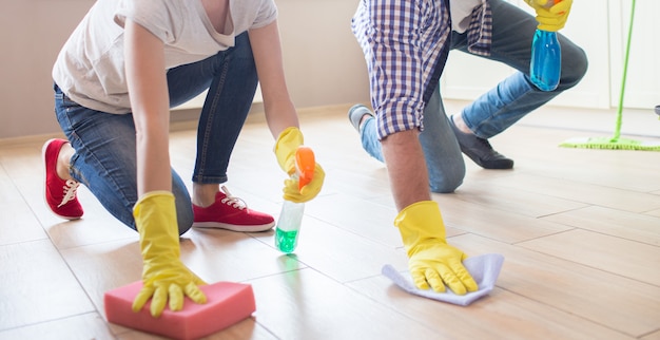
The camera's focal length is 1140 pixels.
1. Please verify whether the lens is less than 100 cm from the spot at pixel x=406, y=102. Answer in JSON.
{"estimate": false}
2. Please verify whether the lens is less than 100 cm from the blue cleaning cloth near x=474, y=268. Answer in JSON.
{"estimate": false}
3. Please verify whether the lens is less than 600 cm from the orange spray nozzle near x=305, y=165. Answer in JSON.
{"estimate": true}
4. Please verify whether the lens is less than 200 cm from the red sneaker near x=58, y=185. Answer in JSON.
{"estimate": false}
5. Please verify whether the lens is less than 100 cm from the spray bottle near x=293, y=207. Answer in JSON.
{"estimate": false}
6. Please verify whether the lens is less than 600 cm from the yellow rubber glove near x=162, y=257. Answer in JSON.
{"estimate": true}
